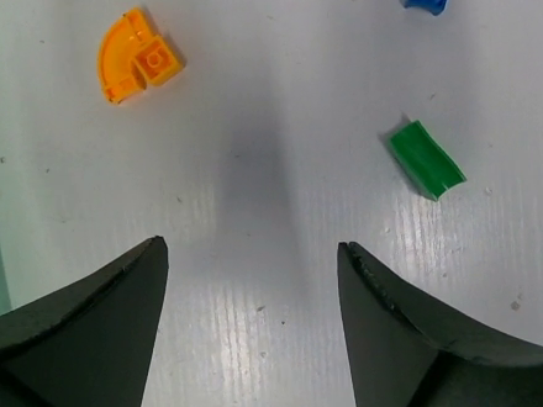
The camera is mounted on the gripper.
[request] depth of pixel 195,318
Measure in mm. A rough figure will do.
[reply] 233 millimetres.
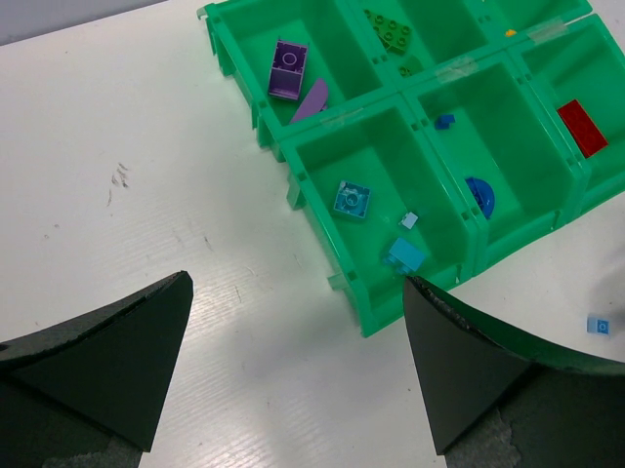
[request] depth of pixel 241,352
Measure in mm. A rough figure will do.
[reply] 351 millimetres.
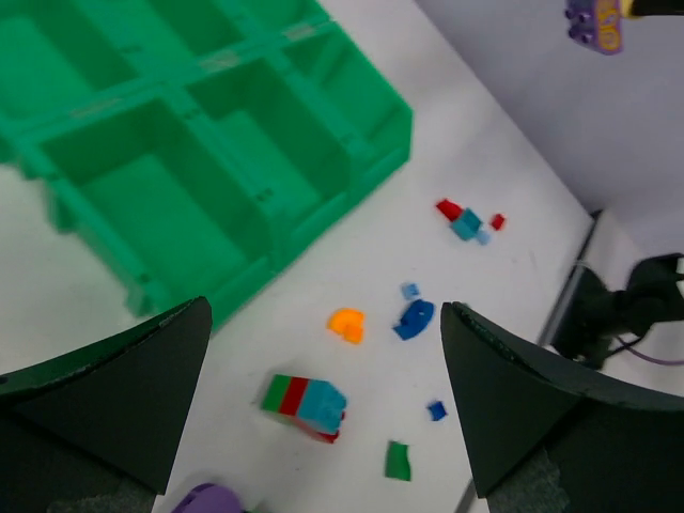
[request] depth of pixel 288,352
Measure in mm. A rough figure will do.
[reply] 389 millimetres.
